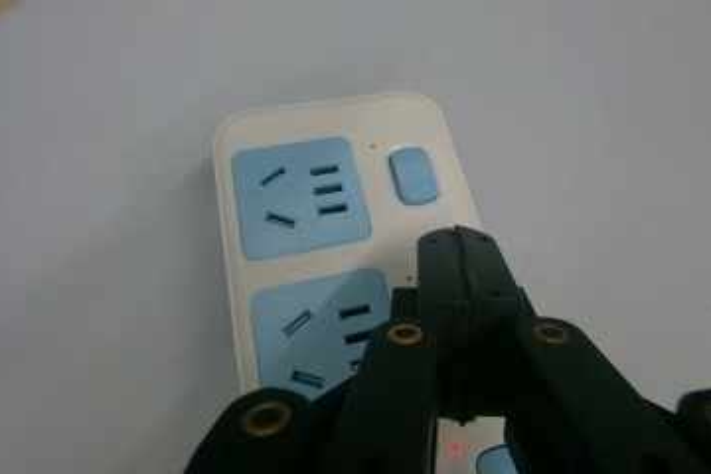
From the image, the width of the small blue button located at (413,176) is estimated at 0.011 meters.
Straight-line distance, the power strip located at (340,180) to the small blue button located at (413,176): 0.021 meters.
The depth of the power strip located at (340,180) is 0.122 meters.
